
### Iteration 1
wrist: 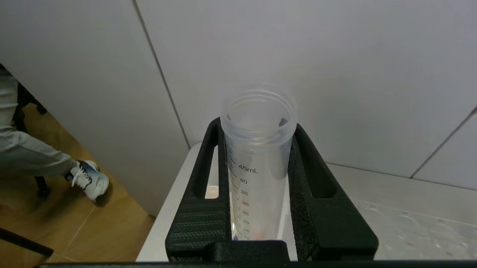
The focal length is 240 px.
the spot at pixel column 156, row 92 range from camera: 0.427 meters
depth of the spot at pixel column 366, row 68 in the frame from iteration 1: 0.274 meters

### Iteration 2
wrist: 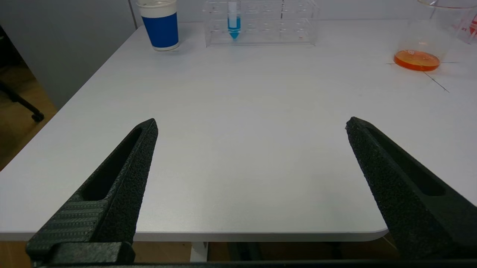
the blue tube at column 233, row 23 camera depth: 0.514 meters
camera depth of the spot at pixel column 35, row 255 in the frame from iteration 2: 0.062 meters
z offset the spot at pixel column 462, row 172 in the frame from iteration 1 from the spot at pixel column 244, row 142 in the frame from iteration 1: 0.252 meters
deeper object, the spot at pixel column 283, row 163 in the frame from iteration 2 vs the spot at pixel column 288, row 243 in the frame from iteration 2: the spot at pixel column 283, row 163 in the frame from iteration 2
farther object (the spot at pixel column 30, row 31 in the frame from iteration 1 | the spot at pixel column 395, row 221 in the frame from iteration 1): the spot at pixel column 30, row 31 in the frame from iteration 1
